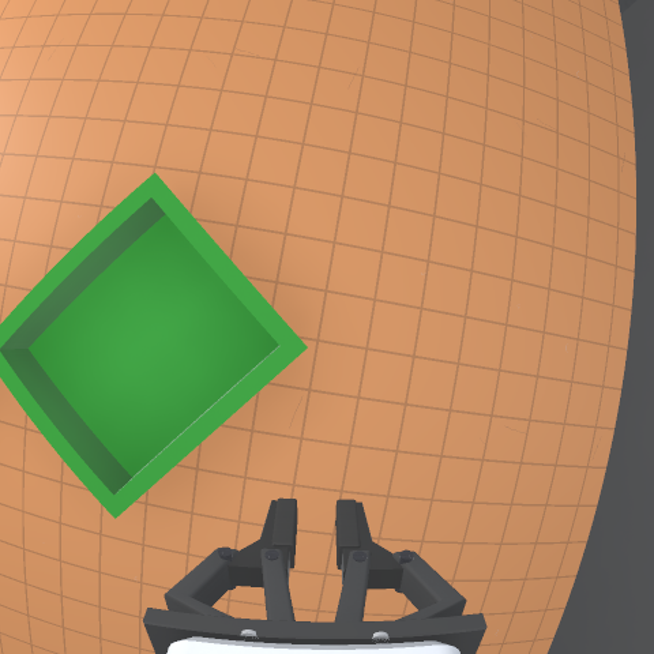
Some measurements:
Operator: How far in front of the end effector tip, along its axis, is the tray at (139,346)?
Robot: Estimated 5.6 centimeters.
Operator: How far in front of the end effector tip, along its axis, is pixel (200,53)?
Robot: Estimated 11.0 centimeters.
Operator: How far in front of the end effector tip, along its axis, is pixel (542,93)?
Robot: Estimated 12.6 centimeters.
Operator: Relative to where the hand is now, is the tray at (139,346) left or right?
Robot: Confirmed: left.
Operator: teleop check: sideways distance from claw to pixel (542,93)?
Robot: 13.3 centimeters right.
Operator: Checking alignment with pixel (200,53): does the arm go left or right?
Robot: Pretty sure it's left.
